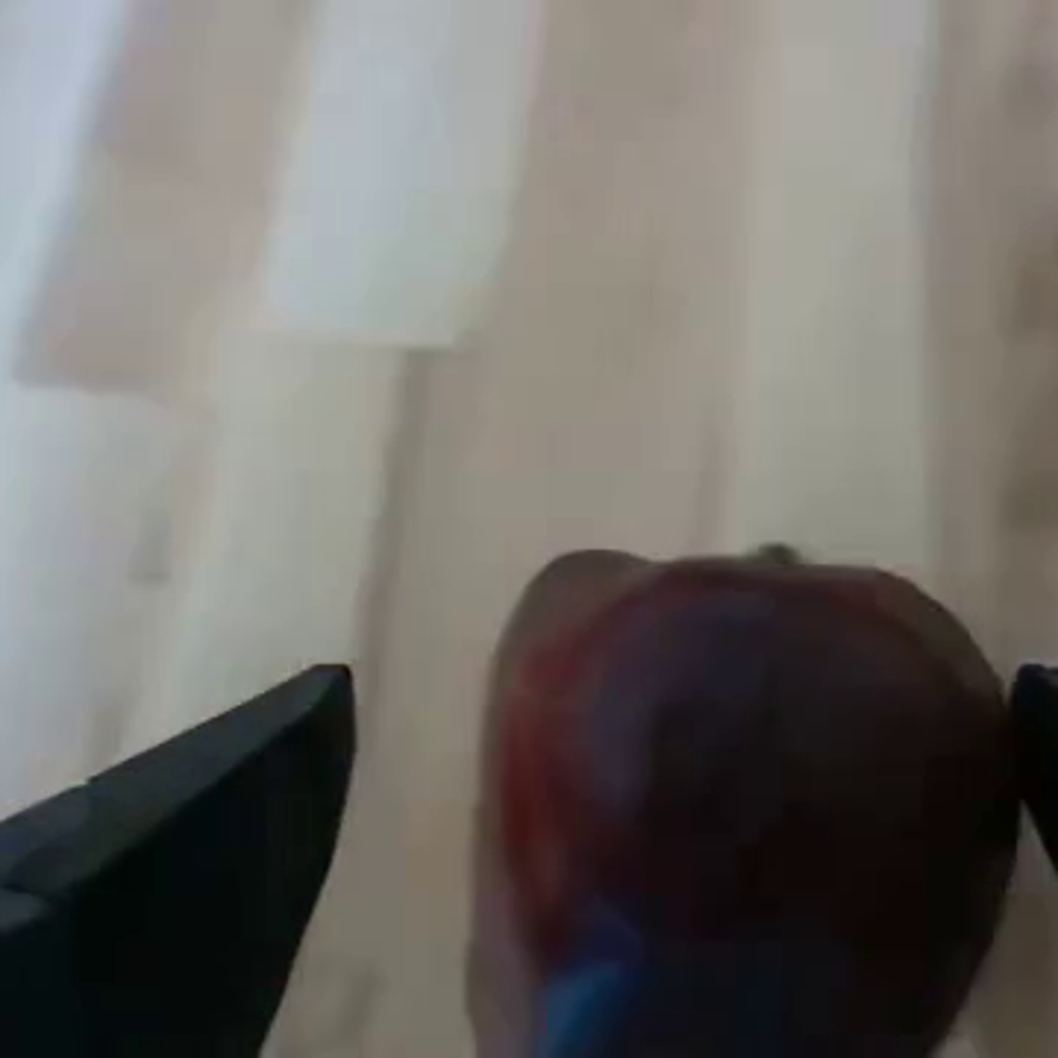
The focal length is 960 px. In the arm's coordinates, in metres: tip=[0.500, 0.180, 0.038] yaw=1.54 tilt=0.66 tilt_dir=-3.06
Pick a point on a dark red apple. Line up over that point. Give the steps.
Dark red apple: at (756, 777)
Going straight down, the gripper lands at: (689, 705)
Gap right in the image ≈ 0.006 m
Gap up in the image ≈ -0.009 m
Image right, in the arm's axes = (cos(yaw), sin(yaw)) = (cos(1.54), sin(1.54)) = (0.031, 1.000)
Image up, in the arm's axes = (-sin(yaw), cos(yaw)) = (-1.000, 0.031)
Move = gap right × image right + gap up × image up = 0.006 × (0.031, 1.000) + (-0.009) × (-1.000, 0.031) = (0.009, 0.006) m
Target = tip + move = (0.500, 0.180) + (0.009, 0.006) = (0.509, 0.186) m
Distance to move = √(0.009² + 0.006²) = 0.011 m
Already lined up (within 0.02 m)? 0.011 < 0.02, so yes
